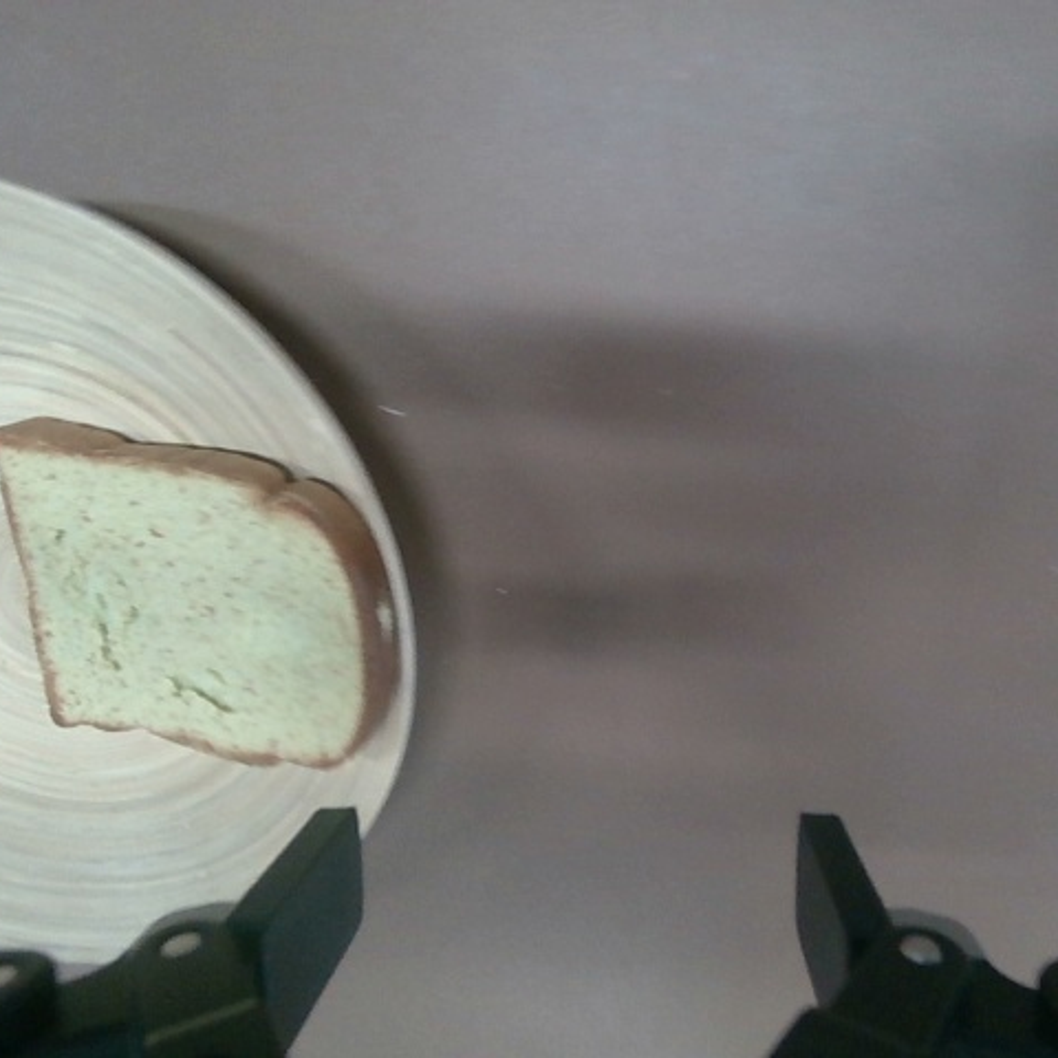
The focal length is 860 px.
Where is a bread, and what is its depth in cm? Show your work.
Pixel: (212, 616)
Edges: (22, 567), (393, 635)
Span in the image = √((393 − 22)² + (635 − 567)²) = 377 px
Physical span ≈ 13.7 cm
Distance from the camera = focal length × physical span / span in the image = 860 × 13.7 / 377 = 31.3 cm
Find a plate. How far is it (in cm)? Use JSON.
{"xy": [76, 836], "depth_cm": 35.2}
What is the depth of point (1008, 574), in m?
0.32
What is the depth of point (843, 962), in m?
0.12
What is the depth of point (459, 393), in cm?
30.5
